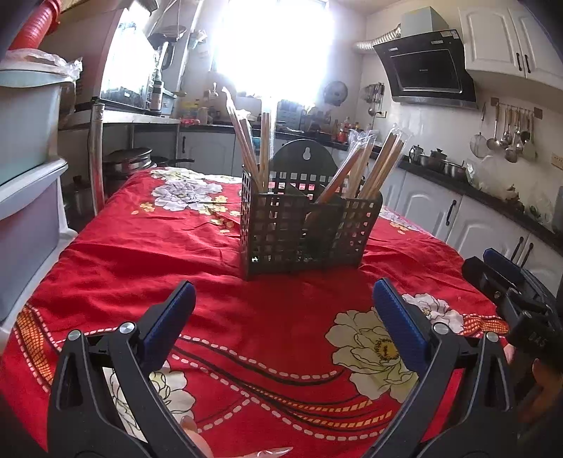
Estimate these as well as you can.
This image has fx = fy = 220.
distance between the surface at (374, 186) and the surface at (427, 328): 22.6 centimetres
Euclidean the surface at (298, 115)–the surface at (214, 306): 222.5 centimetres
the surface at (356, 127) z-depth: 202.9 centimetres
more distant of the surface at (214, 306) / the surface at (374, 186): the surface at (374, 186)
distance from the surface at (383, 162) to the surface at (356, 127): 212.2 centimetres
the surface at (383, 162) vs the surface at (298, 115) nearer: the surface at (383, 162)
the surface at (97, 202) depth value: 35.1 centimetres
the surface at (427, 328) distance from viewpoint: 6.4 centimetres
